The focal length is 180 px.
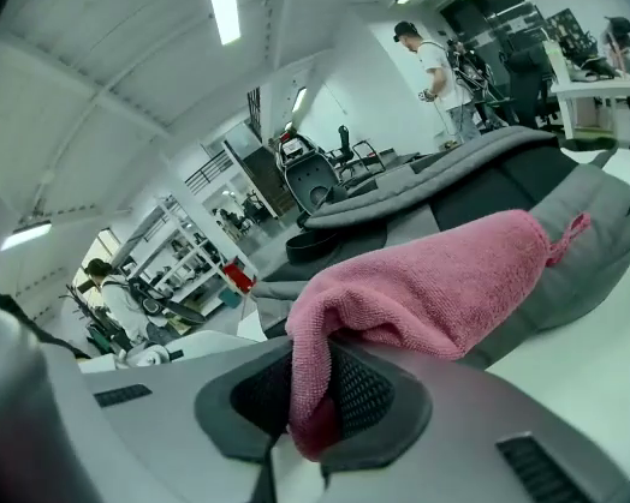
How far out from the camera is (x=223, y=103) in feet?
7.62

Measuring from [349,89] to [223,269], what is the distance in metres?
4.20

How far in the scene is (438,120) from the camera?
2.23 metres

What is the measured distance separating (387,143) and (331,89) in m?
1.87

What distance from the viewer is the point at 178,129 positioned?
2218mm

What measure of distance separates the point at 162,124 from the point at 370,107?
3.71m

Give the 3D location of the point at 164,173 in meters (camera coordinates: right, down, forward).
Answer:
(-2.495, -1.270, 2.365)

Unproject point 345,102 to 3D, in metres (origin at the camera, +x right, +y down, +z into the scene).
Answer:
(0.681, -3.308, 3.335)

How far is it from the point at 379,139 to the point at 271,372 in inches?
171.98

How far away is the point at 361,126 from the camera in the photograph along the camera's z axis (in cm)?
355.4

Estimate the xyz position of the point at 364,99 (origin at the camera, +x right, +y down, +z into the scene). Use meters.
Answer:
(0.982, -2.995, 2.876)

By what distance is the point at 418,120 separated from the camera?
2337 millimetres

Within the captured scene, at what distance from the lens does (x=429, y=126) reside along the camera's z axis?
7.404 ft

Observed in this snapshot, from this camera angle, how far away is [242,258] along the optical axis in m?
3.06

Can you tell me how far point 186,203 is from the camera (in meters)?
2.59

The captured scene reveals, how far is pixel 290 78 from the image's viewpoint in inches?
123.96

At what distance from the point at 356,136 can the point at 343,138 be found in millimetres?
335
